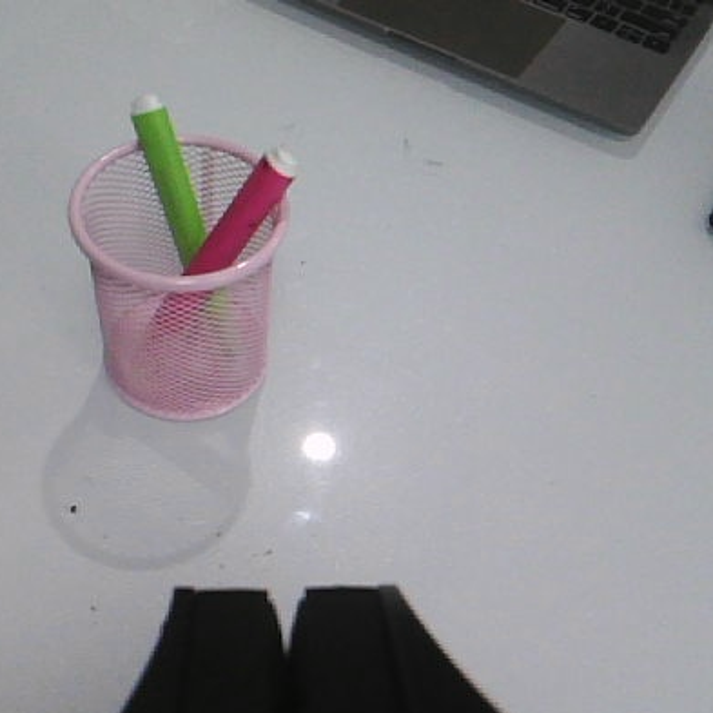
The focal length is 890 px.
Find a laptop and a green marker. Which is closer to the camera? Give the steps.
Laptop: pixel (601, 58), depth ≈ 58.9 cm
Green marker: pixel (151, 117), depth ≈ 35.9 cm
Compare the depths: 35.9 < 58.9
Closer to the camera: green marker
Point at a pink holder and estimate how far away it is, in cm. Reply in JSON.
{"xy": [187, 361], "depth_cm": 38.7}
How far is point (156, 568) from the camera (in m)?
0.38
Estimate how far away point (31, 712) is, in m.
0.34
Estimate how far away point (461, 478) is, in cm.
41.2
